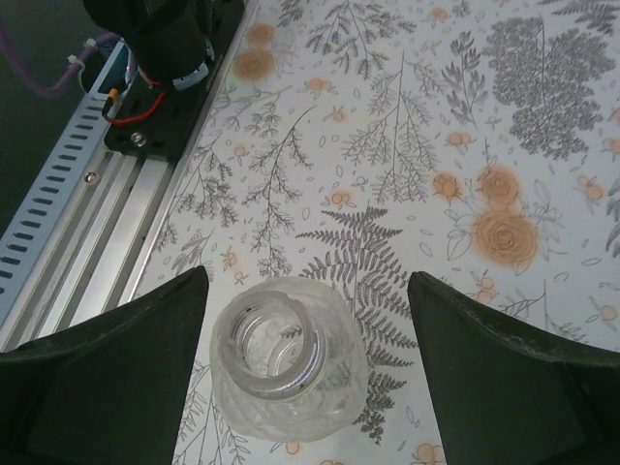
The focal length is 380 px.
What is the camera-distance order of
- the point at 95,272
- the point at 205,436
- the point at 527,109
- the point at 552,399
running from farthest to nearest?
the point at 527,109, the point at 95,272, the point at 205,436, the point at 552,399

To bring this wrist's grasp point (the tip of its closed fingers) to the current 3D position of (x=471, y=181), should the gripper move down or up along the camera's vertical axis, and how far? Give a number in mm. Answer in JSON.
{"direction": "up", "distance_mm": 57}

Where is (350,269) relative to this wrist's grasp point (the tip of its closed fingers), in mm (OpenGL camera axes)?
(29, -9, -123)

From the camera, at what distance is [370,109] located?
12.86 inches

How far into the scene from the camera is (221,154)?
1.057 feet

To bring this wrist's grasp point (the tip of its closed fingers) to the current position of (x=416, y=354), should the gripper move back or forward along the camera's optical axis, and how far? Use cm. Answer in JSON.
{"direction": "forward", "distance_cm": 9.7}

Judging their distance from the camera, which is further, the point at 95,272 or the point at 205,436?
the point at 95,272

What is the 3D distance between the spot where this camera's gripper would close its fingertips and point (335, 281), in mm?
124

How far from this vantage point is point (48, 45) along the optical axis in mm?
393

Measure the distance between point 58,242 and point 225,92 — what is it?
0.190 metres

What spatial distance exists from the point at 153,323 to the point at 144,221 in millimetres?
226

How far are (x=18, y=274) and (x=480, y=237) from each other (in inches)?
13.86

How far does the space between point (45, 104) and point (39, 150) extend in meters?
0.055

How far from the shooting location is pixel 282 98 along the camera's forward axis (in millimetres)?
341

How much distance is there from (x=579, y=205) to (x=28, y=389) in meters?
0.327

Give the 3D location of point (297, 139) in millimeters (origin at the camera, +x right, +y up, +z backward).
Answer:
(-12, 77, -321)

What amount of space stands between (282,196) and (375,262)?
0.293ft

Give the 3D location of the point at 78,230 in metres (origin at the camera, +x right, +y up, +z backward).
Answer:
(-0.188, 0.001, -0.305)

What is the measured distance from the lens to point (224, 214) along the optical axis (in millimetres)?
299

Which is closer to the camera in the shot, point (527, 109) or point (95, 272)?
point (95, 272)

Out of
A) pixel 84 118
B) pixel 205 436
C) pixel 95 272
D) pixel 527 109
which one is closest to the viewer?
pixel 205 436

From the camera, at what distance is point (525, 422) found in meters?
0.070

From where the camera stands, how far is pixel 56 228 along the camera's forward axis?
308 mm

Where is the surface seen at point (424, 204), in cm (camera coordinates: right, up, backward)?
(8.5, 2.0, -28.8)

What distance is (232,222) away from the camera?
0.970 ft

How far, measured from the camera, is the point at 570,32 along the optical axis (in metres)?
0.343

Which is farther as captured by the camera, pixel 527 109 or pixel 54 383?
pixel 527 109
